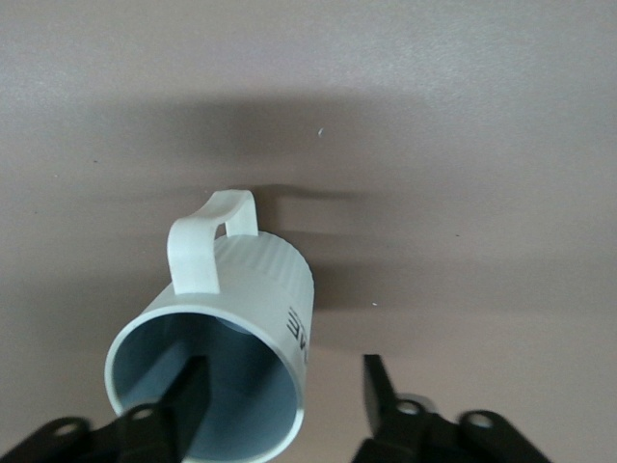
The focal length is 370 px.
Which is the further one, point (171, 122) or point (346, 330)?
point (346, 330)

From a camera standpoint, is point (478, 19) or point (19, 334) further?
point (19, 334)

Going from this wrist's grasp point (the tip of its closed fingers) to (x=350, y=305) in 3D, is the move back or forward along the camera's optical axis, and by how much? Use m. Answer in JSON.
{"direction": "forward", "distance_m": 0.079}

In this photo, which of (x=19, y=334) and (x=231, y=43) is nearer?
(x=231, y=43)

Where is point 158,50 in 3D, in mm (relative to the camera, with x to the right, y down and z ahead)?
(-83, -99, 201)

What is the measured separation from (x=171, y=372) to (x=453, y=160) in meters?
0.19

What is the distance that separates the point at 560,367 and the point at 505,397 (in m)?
0.04

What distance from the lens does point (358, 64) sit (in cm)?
19.4

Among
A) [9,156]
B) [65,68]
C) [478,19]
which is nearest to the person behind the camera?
[478,19]

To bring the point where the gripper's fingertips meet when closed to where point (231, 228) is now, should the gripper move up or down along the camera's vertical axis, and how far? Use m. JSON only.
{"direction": "up", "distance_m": 0.063}

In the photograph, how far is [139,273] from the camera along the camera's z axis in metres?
0.25

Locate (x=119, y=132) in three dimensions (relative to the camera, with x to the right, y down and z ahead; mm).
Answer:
(-113, -59, 218)

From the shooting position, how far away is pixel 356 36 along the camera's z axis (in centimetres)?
19.0

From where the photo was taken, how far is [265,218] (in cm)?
22.9

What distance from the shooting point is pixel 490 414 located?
4.08 inches

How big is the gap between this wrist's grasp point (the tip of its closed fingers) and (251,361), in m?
0.07

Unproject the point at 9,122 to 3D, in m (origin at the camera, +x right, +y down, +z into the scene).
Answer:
(-0.181, -0.066, 0.222)

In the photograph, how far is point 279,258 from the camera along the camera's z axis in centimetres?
20.9

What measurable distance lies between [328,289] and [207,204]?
94 mm

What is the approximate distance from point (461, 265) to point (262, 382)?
0.14 meters

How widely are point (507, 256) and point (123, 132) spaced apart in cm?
23.9

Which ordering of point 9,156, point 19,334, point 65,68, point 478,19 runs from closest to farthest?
1. point 478,19
2. point 65,68
3. point 9,156
4. point 19,334

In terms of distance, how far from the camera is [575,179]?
0.669ft

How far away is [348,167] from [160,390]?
0.504ft

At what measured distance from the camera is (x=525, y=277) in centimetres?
22.5

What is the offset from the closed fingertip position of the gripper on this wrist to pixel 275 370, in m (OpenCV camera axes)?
(-0.009, 0.018, 0.045)

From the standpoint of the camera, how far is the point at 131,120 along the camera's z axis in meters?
0.21
